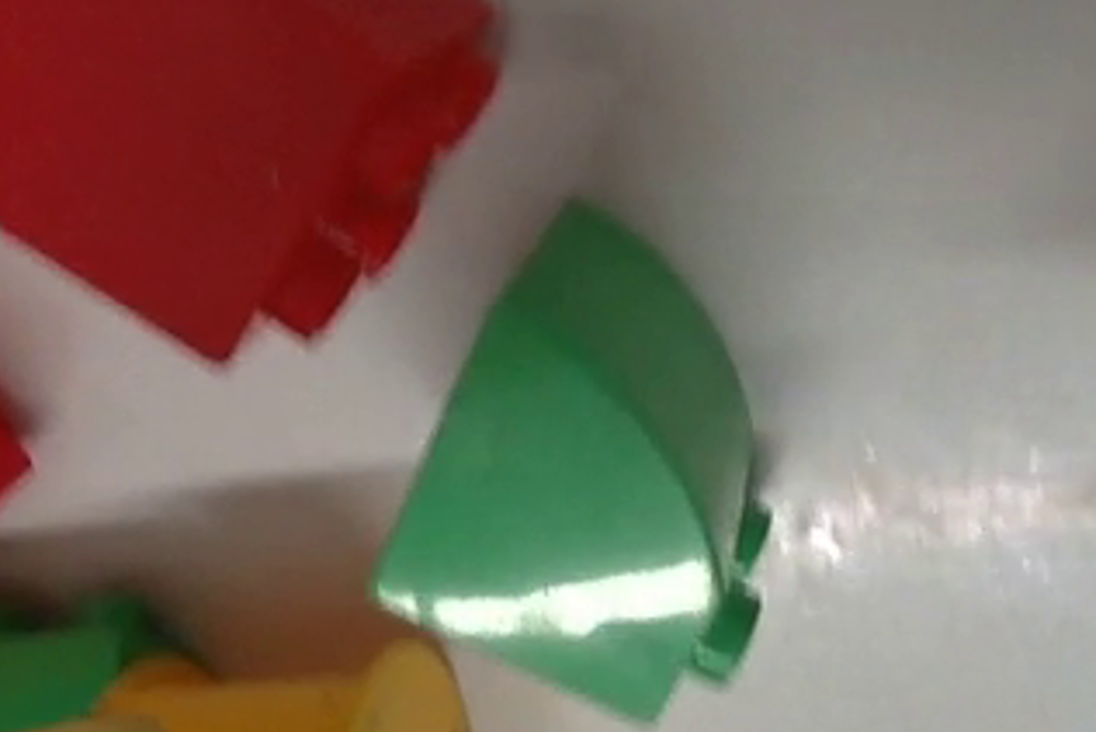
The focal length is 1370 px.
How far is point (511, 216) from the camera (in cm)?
14.0
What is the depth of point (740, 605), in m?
0.127
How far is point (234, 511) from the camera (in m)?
0.158
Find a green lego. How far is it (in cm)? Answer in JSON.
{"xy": [580, 532], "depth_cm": 11.6}
